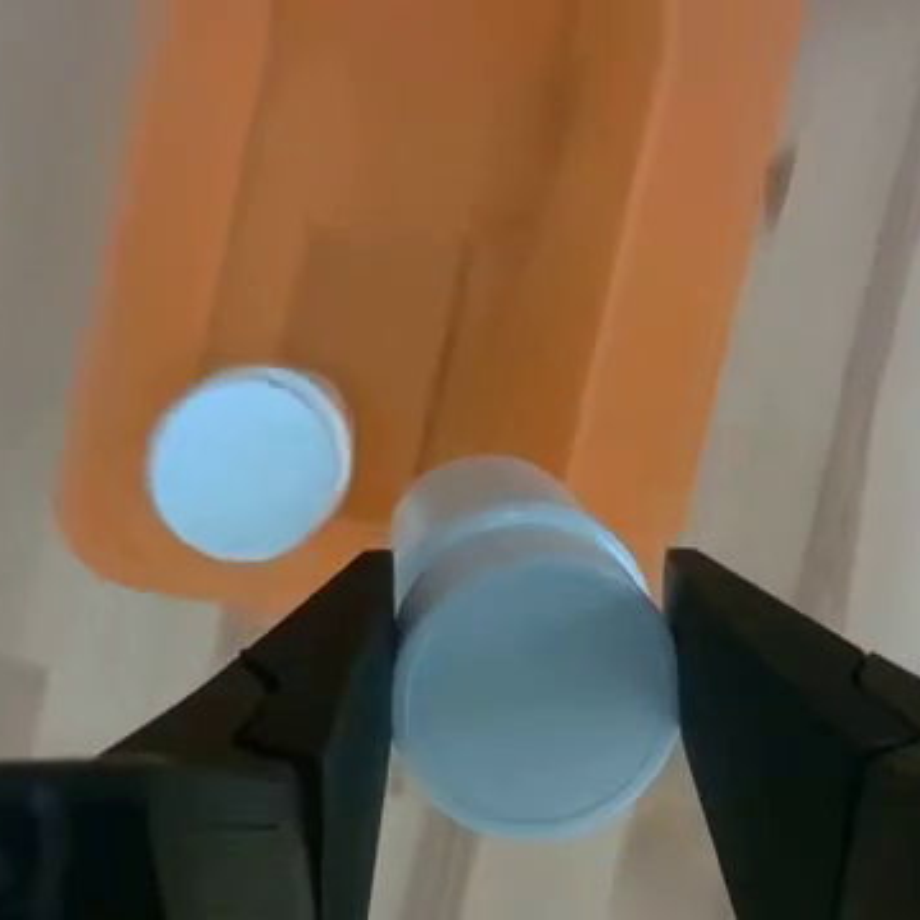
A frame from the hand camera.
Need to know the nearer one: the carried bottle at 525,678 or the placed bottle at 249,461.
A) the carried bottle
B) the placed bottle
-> A
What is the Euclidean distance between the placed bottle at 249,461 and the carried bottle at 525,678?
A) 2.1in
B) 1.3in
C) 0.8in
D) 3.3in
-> D
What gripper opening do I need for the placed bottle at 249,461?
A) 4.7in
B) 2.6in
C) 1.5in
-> C
